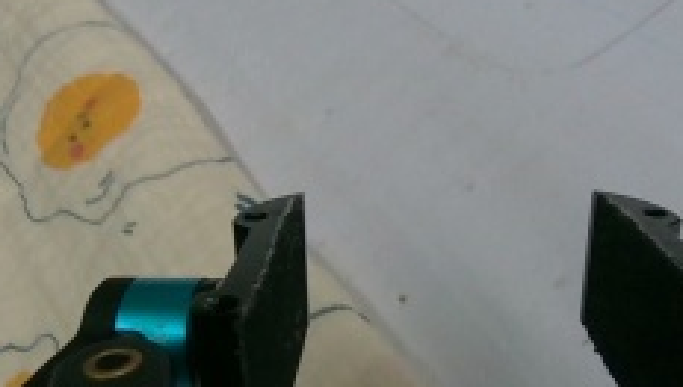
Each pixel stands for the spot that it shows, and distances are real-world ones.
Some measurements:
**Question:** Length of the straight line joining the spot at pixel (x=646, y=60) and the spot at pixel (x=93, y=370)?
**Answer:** 6.4 inches

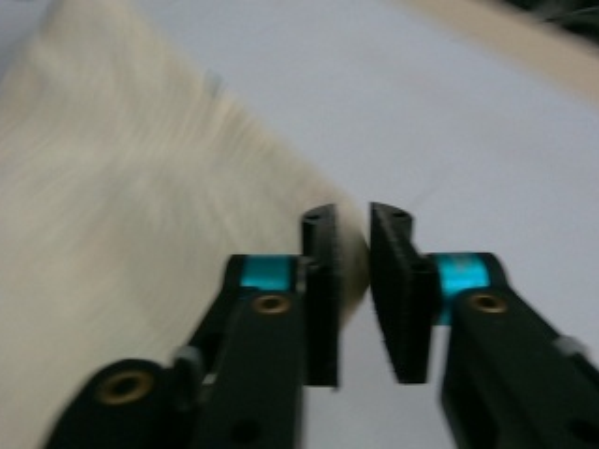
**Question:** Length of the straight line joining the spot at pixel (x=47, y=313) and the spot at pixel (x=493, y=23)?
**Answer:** 14.1 inches

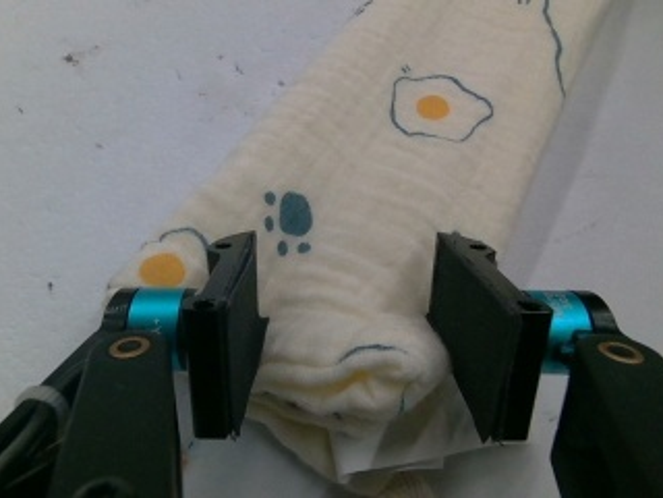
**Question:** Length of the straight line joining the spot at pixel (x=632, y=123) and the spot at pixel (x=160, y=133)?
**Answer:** 6.4 inches

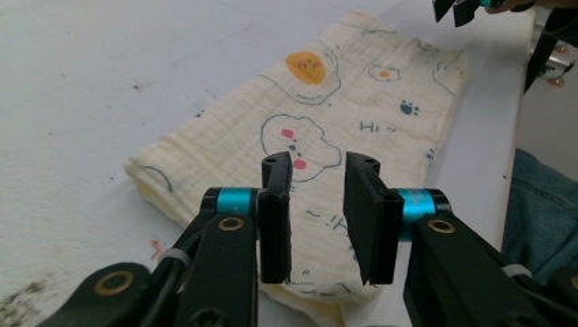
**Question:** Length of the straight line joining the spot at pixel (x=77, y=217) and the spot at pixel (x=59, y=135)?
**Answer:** 2.7 inches

